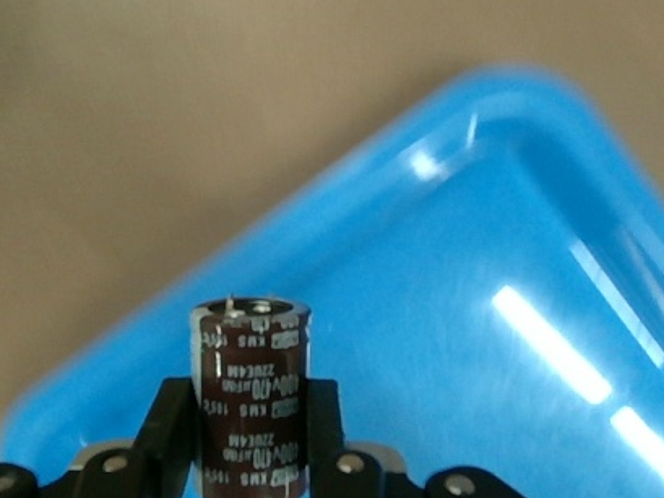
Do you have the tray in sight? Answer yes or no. Yes.
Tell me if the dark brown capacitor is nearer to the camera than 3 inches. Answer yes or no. No.
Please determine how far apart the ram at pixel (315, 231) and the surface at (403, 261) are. No ram in view, so I can't say.
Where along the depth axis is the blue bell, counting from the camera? I can't see the blue bell here.
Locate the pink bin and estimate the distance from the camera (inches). I don't see a pink bin.
